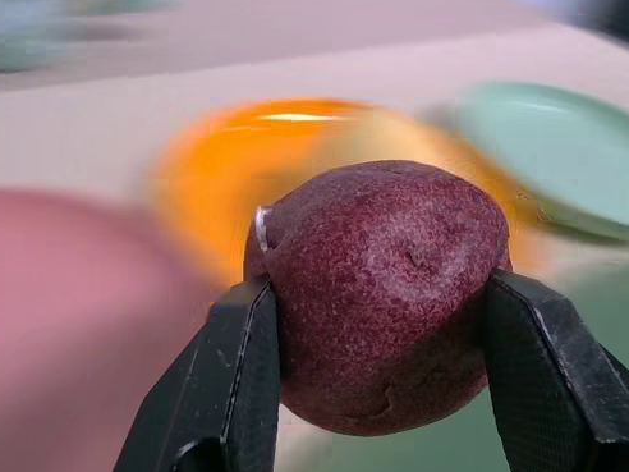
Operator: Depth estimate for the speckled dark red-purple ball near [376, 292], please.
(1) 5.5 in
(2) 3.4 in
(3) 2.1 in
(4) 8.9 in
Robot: 2
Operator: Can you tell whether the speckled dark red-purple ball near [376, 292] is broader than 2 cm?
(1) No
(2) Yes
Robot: 2
